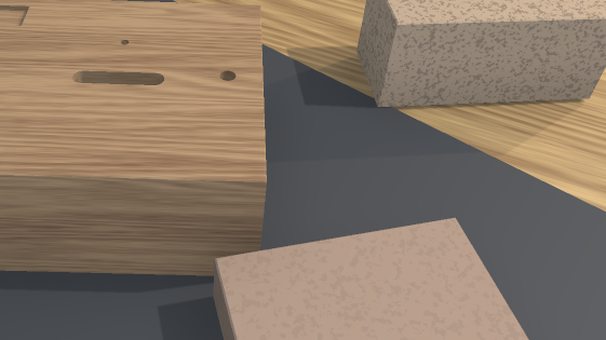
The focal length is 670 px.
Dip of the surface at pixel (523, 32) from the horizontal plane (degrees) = 90 deg
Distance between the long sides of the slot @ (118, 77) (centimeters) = 1.0 cm
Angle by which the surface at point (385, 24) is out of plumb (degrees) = 0 deg
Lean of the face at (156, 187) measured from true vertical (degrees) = 0 deg
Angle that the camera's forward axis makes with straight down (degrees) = 45 deg
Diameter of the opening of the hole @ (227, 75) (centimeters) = 0.8 cm
